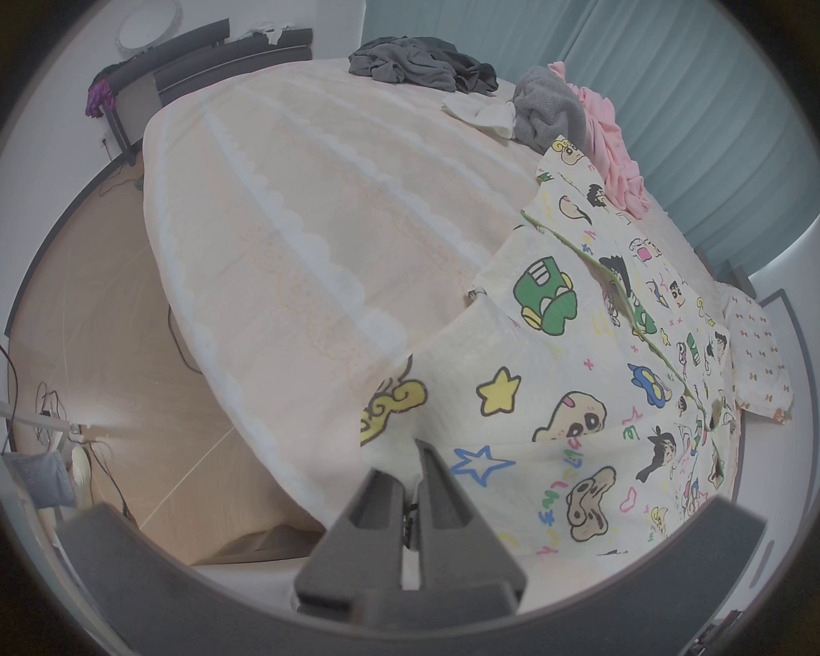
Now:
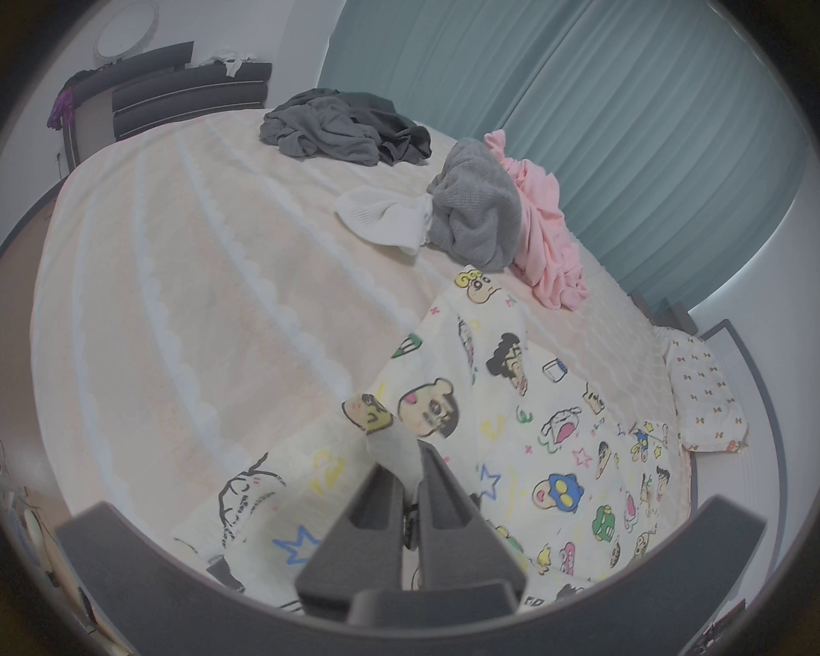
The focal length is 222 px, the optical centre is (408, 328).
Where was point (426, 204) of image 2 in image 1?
[511, 108]
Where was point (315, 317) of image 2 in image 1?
[451, 152]
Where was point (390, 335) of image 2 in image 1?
[504, 172]
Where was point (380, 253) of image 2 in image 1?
[483, 133]
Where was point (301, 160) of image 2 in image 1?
[394, 84]
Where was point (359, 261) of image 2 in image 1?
[469, 135]
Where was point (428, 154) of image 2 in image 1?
[495, 87]
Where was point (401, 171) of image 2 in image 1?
[476, 97]
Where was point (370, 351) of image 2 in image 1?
[493, 175]
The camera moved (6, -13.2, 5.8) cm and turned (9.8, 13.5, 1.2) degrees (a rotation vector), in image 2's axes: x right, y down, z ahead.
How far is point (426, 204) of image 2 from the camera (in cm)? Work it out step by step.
In image 1: (511, 108)
Lens distortion: too large to triangulate
Depth ≈ 23.6 cm
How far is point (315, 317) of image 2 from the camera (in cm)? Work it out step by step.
In image 1: (451, 152)
Lens distortion: too large to triangulate
Depth ≈ 15.5 cm
